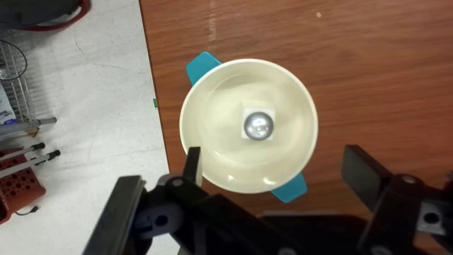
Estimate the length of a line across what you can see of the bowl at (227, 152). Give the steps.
Actual size ~ 12.5 cm
Edge pixels: (207, 72), (292, 179)
Apparent size = sqrt((292 - 207)**2 + (179 - 72)**2) = 137 px
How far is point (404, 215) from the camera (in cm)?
8.7
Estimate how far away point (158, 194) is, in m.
0.114
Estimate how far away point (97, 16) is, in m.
1.056
